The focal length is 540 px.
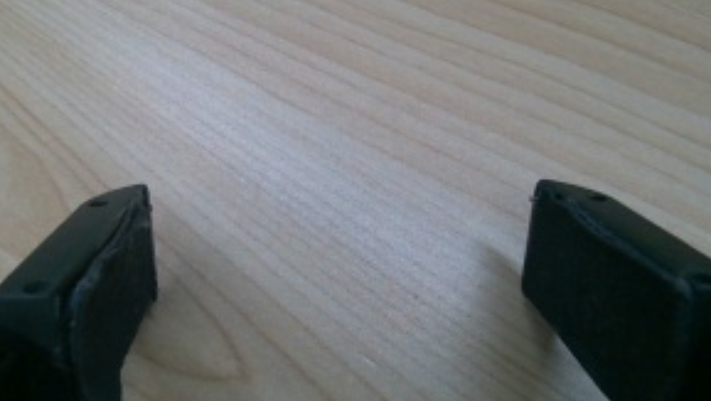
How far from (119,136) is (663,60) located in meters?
0.136

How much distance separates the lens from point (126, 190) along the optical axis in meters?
0.085

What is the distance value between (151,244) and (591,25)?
12.5 cm

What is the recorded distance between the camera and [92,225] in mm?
73

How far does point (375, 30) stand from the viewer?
139mm

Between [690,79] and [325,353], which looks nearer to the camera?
[325,353]

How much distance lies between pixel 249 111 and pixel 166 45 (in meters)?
0.031

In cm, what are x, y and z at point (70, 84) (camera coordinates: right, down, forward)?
(-7.0, -2.8, 12.3)

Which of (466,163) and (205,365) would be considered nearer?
(205,365)

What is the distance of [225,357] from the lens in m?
0.100

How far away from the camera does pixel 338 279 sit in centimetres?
10.9

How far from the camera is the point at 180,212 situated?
112 mm

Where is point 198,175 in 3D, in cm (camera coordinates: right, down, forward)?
(-3.5, -0.5, 11.6)

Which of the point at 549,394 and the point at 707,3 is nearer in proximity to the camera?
the point at 549,394

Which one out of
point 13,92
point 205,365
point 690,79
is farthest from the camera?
point 690,79

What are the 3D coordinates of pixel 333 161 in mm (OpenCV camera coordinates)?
(-5, -9, 121)

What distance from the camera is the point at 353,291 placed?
10.8 cm

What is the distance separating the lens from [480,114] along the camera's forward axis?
130mm

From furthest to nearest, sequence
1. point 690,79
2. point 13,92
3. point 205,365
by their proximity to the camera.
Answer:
1. point 690,79
2. point 13,92
3. point 205,365

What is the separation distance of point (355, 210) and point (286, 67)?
4.2 centimetres

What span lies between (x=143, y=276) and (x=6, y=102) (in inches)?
2.70

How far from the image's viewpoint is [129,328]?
76 millimetres
